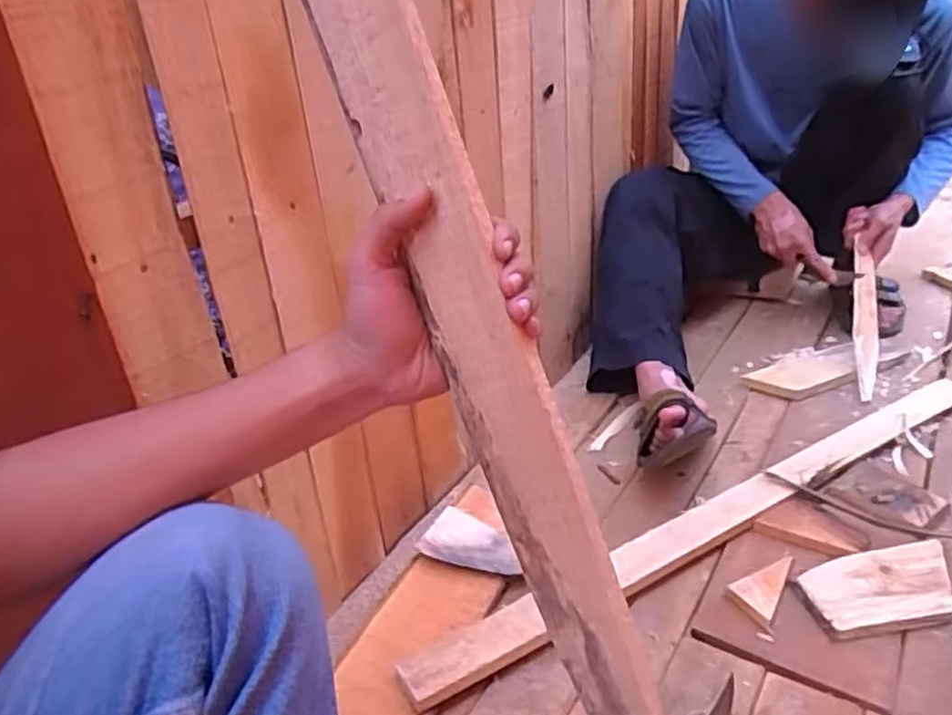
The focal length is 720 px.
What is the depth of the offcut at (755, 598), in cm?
82.4
